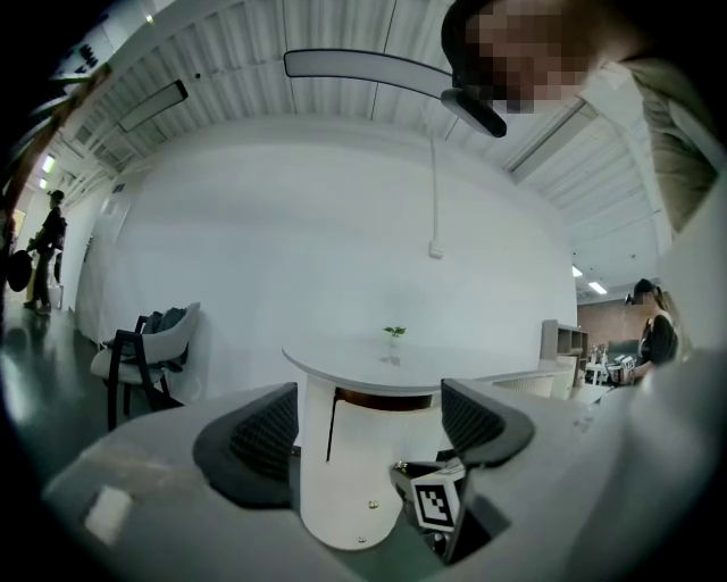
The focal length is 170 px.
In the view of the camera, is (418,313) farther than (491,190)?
No

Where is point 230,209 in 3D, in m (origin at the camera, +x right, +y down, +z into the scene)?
(-0.872, -0.545, 0.860)

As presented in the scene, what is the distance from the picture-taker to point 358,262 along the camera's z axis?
90.4cm

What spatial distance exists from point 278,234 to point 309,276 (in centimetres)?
31.5

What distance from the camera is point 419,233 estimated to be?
3.198ft

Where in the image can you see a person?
(46, 243)

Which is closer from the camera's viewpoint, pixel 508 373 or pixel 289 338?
pixel 508 373

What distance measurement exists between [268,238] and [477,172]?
1.735 meters

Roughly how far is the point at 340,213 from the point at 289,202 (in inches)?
12.78

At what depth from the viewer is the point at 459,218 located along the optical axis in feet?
3.396

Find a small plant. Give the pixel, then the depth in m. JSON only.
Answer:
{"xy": [394, 333], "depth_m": 0.755}

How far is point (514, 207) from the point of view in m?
1.156

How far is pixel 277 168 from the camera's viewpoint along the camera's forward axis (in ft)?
3.075

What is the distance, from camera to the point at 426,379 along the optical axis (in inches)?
11.81

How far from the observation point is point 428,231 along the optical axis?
3.235ft

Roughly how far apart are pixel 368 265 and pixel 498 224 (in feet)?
3.619

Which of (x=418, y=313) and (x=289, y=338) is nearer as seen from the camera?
(x=289, y=338)

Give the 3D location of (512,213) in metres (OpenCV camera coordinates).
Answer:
(1.285, -0.714, 1.139)

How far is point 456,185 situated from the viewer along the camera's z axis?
1.084 m
